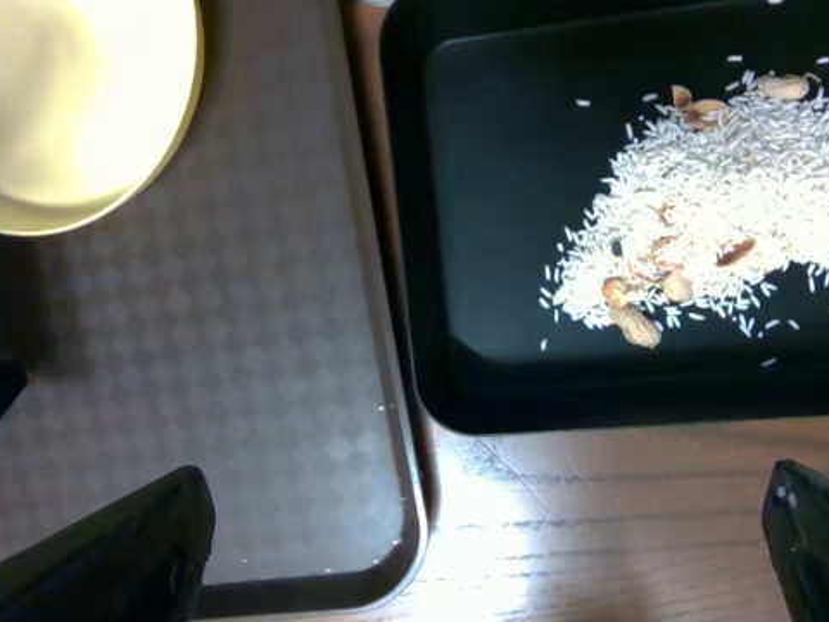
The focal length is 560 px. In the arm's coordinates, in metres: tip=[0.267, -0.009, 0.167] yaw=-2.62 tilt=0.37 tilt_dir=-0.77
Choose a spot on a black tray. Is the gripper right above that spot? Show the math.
Black tray: at (446, 260)
Spot straight below the gripper: (517, 353)
Gap right in the picture ≈ -0.035 m
Gap up in the picture ≈ 0.045 m
Picture right, in the arm's axes = (cos(yaw), sin(yaw)) = (cos(-2.62), sin(-2.62)) = (-0.867, -0.498)
Picture up, in the arm's axes = (-sin(yaw), cos(yaw)) = (0.498, -0.867)
Move = gap right * picture right + gap up * picture up = -0.035 * (-0.867, -0.498) + 0.045 * (0.498, -0.867) = (0.053, -0.022) m
Target = tip + move = (0.267, -0.009) + (0.053, -0.022) = (0.320, -0.031) m
Length of the move = sqrt(0.053^2 + (-0.022)^2) = 0.057 m
Lined up (within 0.02 m)? 0.057 >= 0.02, so no
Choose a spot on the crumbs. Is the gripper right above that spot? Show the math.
Crumbs: at (774, 190)
Spot straight below the gripper: (517, 353)
Gap right in the picture ≈ 0.113 m
Gap up in the picture ≈ 0.077 m
Picture right, in the arm's axes = (cos(yaw), sin(yaw)) = (cos(-2.62), sin(-2.62)) = (-0.867, -0.498)
Picture up, in the arm's axes = (-sin(yaw), cos(yaw)) = (0.498, -0.867)
Move = gap right * picture right + gap up * picture up = 0.113 * (-0.867, -0.498) + 0.077 * (0.498, -0.867) = (-0.060, -0.123) m
Target = tip + move = (0.267, -0.009) + (-0.060, -0.123) = (0.207, -0.132) m
Length of the move = sqrt((-0.060)^2 + (-0.123)^2) = 0.137 m
Lined up (within 0.02 m)? 0.137 >= 0.02, so no
